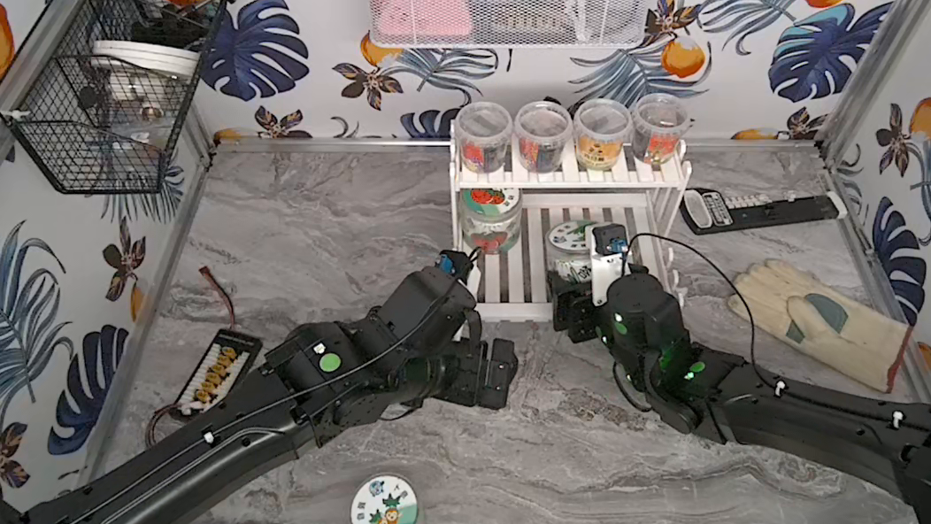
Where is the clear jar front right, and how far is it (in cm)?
(603, 127), 79.2 cm
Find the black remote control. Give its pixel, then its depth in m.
(702, 210), 1.137 m
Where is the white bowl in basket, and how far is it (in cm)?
(154, 64), 80.9 cm
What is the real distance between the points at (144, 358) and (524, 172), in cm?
64.2
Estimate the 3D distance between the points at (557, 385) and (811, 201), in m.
0.569
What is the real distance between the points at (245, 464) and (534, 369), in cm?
55.3
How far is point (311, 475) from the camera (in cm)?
86.4
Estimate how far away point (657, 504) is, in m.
0.843
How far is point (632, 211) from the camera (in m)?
0.981
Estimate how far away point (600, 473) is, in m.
0.869
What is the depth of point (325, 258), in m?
1.083
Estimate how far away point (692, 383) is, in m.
0.646
